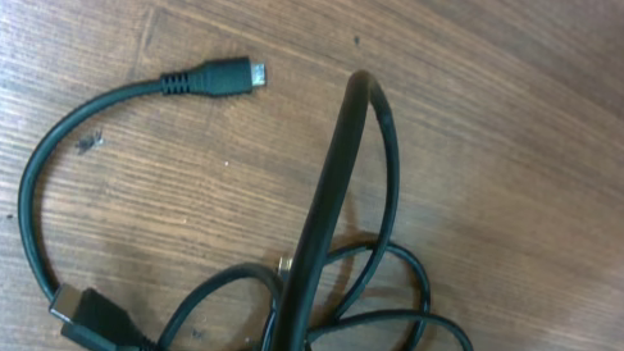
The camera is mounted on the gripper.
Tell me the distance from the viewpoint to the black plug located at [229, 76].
18.1 cm
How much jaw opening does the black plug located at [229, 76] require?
1.4 cm
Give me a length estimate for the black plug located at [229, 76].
4.5 cm
